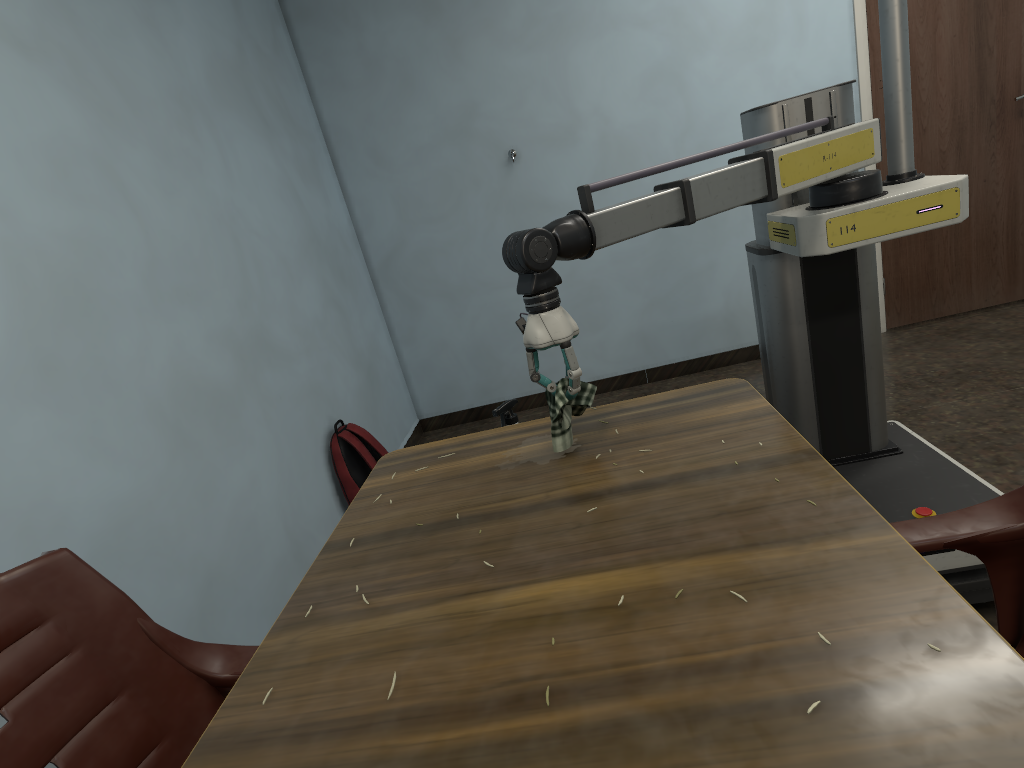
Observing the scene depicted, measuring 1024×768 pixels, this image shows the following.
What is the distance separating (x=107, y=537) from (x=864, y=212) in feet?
5.817

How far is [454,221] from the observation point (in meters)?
3.121

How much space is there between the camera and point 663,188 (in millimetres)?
1057

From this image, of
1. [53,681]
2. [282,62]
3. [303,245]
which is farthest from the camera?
[282,62]

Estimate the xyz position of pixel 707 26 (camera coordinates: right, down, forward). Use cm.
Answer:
(93.4, -170.8, 274.7)

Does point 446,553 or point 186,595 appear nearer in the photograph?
point 446,553

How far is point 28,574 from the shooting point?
0.764 meters

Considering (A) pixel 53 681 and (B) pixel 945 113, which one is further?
(B) pixel 945 113

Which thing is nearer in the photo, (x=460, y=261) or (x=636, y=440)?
(x=636, y=440)

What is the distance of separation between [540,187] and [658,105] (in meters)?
0.699

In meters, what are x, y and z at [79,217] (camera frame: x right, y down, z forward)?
(-1.038, -0.400, 1.379)

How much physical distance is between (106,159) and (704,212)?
4.953 ft

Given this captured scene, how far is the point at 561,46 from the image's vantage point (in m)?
2.816

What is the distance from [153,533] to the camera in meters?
1.387

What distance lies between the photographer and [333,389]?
2492mm

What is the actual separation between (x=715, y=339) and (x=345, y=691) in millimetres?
2992

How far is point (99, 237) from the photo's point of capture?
4.676ft

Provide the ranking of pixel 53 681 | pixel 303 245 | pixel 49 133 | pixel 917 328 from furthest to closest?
1. pixel 917 328
2. pixel 303 245
3. pixel 49 133
4. pixel 53 681

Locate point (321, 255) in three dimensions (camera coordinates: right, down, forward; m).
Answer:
(-0.887, -0.598, 2.676)

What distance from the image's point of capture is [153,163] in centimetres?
168.0

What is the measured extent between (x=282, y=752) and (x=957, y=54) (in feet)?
12.154

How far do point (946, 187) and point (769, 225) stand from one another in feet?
1.161

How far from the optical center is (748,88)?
2.819m
